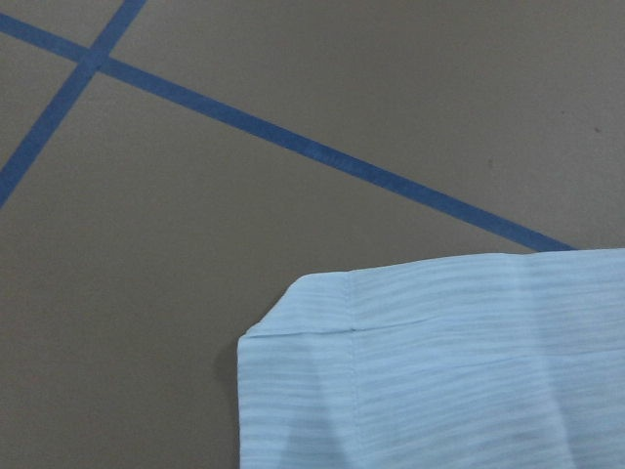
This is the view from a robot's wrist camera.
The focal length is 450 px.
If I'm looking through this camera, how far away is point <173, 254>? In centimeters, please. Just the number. 20.0
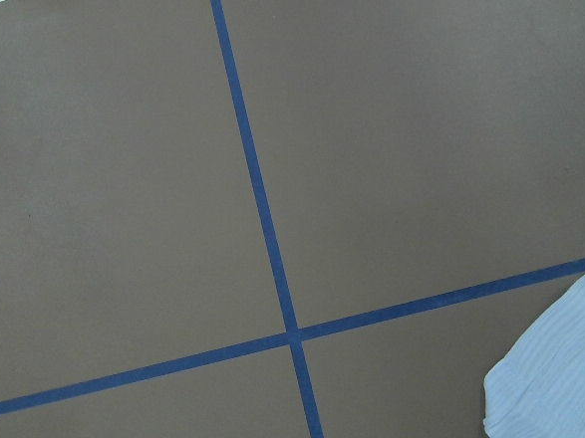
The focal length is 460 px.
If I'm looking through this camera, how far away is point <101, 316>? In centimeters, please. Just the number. 39.3
